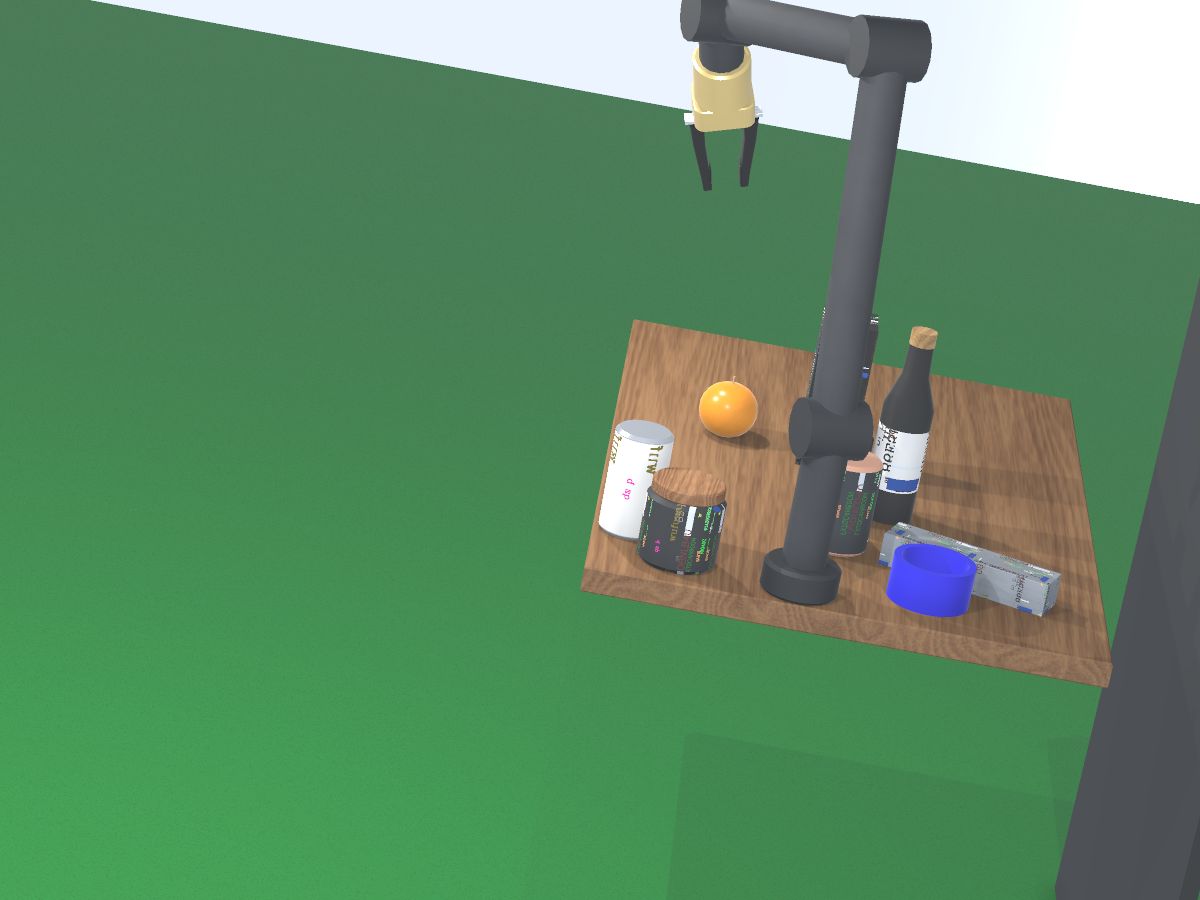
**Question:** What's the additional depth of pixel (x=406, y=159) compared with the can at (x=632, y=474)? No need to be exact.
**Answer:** With the can at (x=632, y=474) set to zero depth, pixel (x=406, y=159) sits at 13 ft.

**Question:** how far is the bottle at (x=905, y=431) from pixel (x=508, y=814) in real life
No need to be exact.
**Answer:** The straight-line distance between pixel (x=508, y=814) and the bottle at (x=905, y=431) is 3 ft.

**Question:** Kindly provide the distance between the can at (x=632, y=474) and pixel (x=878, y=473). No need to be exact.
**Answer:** Measured in 3D, the distance from the can at (x=632, y=474) to pixel (x=878, y=473) is 1 ft.

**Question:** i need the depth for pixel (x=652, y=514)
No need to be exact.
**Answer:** The image puts pixel (x=652, y=514) at a depth of 13 ft.

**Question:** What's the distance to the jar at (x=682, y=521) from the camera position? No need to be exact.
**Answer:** Looking through the camera, the jar at (x=682, y=521) is about 13 ft away.

